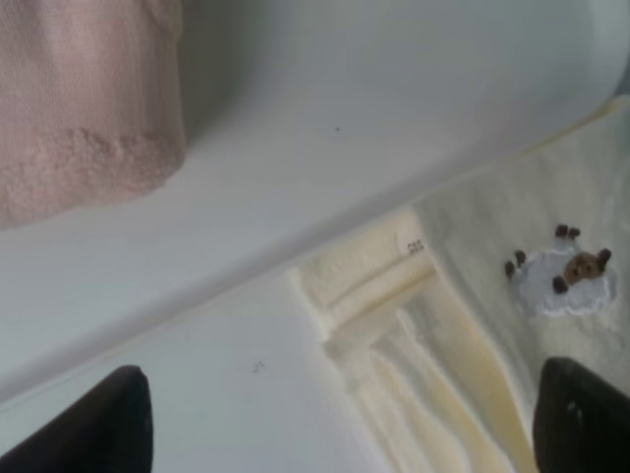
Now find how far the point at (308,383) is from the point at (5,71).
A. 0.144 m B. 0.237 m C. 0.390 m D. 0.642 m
A

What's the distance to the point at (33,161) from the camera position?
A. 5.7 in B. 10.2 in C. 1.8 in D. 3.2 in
A

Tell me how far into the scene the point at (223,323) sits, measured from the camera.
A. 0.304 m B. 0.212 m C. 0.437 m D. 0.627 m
B

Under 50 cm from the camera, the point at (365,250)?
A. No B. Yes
B

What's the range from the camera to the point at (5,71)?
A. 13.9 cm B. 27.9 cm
A

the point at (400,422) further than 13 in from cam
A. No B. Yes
A

